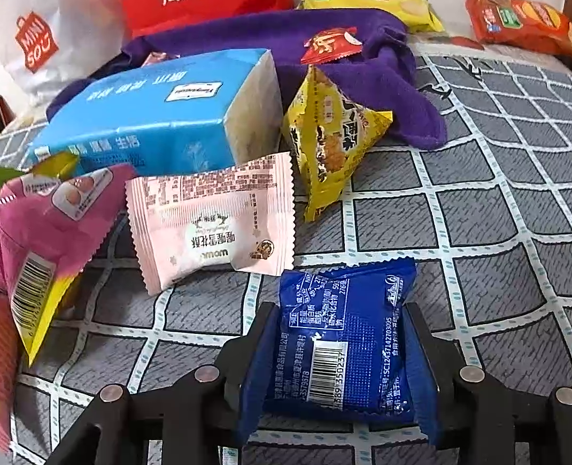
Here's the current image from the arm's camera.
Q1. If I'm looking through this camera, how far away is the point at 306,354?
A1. 9.8 cm.

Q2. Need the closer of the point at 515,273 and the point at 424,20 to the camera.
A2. The point at 515,273.

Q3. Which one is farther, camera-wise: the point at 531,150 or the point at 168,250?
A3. The point at 531,150.

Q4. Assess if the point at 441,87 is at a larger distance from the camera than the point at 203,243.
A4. Yes.

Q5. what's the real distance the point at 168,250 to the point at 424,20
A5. 37.9 cm.

